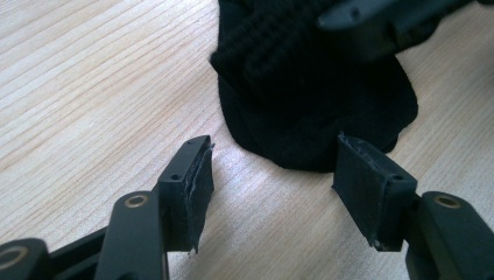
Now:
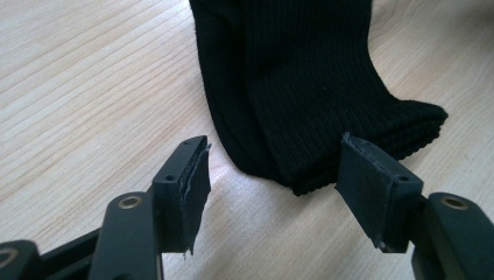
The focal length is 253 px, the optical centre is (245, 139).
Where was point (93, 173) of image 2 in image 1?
[86, 153]
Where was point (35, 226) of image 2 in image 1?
[22, 211]
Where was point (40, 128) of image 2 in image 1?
[26, 104]
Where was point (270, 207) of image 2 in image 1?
[283, 192]
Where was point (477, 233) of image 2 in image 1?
on the gripper
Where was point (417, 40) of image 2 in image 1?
hidden
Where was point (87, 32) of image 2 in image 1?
out of view
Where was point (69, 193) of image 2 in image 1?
[59, 175]
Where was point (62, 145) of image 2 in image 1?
[51, 122]
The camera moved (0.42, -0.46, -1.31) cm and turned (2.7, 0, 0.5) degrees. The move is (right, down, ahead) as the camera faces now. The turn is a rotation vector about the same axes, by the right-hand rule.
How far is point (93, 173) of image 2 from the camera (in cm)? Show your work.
Same point in image 1: (86, 153)
Lens distortion: small
Corrected for the turn = (86, 153) rotated by (-2.7, 0, -0.5) degrees = (86, 166)
Disparity in x = 86 - 93 = -7 px, too small to triangulate
Depth by eye ≈ 12.8 cm
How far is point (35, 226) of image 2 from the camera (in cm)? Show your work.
Same point in image 1: (22, 211)
Lens distortion: small
Corrected for the turn = (22, 211) rotated by (-2.7, 0, -0.5) degrees = (19, 226)
Disparity in x = 19 - 35 = -16 px
Pixels from centre = 19 - 245 = -226 px
Depth = (focal length · move right - pixels from centre · move ahead) / disparity = (253 · 0.42 - (-226) · (-1.31)) / (-16) = (106.26 - 296.06) / (-16) = -189.8 / (-16) = 11.9 cm
